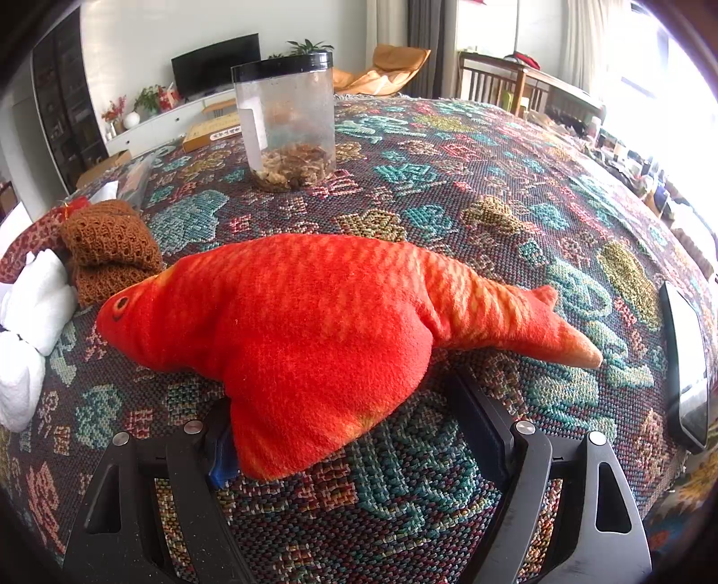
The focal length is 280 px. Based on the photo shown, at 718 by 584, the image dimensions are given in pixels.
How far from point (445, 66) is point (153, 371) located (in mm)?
2826

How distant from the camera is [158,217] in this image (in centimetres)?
22.2

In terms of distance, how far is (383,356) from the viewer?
0.073 metres

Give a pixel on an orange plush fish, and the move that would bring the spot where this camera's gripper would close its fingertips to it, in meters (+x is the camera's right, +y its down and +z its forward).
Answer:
(315,327), offset (-0.012, -0.028, -0.055)

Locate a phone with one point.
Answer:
[686, 364]

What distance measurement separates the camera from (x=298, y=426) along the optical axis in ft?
0.213

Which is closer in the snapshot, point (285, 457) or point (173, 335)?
point (285, 457)

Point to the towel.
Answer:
(31, 314)

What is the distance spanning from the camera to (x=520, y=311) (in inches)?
3.87

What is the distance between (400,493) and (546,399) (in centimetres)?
8.3

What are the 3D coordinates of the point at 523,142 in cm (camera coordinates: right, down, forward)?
(28.6, -26.4, 35.1)

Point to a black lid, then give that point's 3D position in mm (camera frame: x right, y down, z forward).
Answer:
[282, 67], at (-52, -167, 144)

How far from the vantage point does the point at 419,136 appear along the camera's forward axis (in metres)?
0.320

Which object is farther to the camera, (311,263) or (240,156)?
(240,156)

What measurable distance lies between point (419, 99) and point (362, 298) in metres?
0.652

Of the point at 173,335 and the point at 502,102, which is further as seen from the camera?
the point at 502,102

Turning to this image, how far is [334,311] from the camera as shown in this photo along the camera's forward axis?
76 millimetres

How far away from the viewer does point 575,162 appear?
319 mm

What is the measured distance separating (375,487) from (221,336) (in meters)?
0.081

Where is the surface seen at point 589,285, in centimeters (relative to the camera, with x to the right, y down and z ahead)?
(17.6, -0.9, 15.2)

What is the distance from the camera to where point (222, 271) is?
8.5cm
